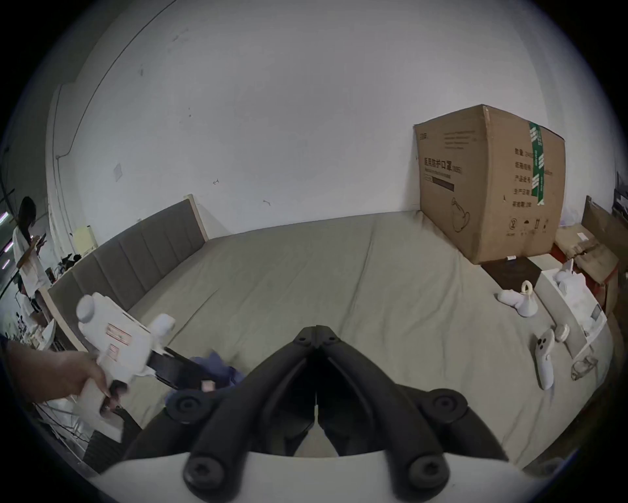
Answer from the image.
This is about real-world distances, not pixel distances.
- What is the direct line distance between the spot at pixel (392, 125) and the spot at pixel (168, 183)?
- 163.7cm
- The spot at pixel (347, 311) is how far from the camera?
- 43.5cm
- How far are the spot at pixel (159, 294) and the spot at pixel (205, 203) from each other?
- 74.6cm
